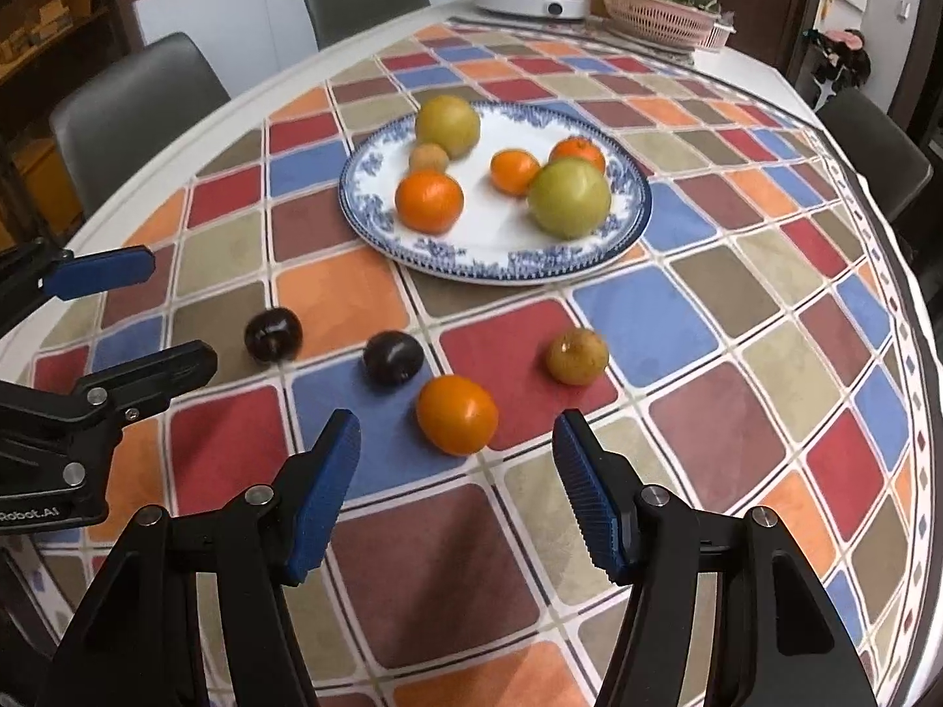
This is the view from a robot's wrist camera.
- Give me the width of the orange at (455,411), please. Answer in centimetres. Format: JSON
- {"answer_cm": 3.3}
- Planning a pinch grasp on the small golden-brown fruit at (579,355): how wide is it? Answer in centimetres. Format: JSON
- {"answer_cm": 2.7}
- Compare the pink basket at (647,17) with the small golden-brown fruit at (579,355): which one is closer to the camera? Format: JSON
- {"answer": "small golden-brown fruit"}
